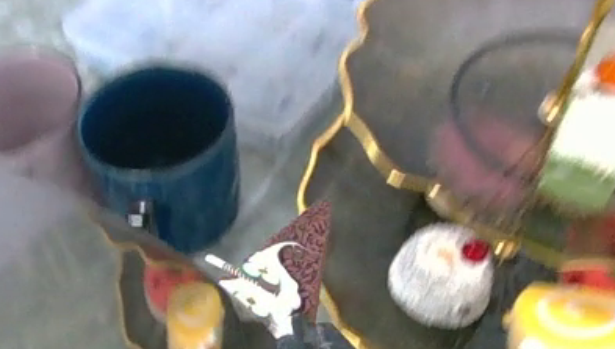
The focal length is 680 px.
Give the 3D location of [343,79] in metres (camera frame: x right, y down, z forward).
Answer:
(0.015, -0.042, 0.312)

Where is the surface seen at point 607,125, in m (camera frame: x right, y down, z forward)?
(0.110, -0.017, 0.262)

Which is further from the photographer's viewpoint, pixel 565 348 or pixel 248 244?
pixel 248 244

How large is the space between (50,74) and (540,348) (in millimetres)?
321

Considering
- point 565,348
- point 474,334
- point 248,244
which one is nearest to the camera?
point 565,348

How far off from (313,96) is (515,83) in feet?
0.51

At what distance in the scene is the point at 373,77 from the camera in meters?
0.32

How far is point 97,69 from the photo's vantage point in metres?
0.53

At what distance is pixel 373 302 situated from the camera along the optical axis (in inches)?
14.90

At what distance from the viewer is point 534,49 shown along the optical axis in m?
0.35

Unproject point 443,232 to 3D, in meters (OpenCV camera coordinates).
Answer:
(0.073, 0.032, 0.378)

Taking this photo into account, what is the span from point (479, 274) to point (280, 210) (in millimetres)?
136

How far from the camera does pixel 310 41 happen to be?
0.50m

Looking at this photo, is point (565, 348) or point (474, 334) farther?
point (474, 334)

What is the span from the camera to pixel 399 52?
0.33 metres

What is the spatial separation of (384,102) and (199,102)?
0.466 ft

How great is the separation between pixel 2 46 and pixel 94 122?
0.22 meters

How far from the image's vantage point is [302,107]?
457 millimetres

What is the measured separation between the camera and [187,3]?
524mm

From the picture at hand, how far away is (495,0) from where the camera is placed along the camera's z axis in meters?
0.36

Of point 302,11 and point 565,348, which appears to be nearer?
point 565,348

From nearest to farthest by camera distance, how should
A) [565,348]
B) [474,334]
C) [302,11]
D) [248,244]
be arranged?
[565,348] → [474,334] → [248,244] → [302,11]
